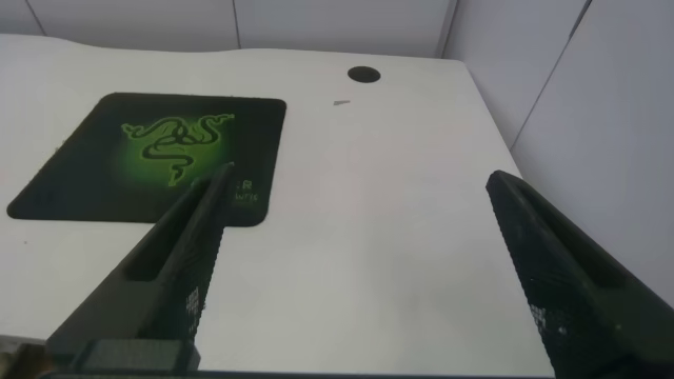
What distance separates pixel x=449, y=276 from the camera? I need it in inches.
Roughly 13.3 inches.
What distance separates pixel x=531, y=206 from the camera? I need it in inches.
Roughly 4.0 inches.
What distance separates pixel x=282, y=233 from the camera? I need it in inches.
Roughly 14.4 inches.
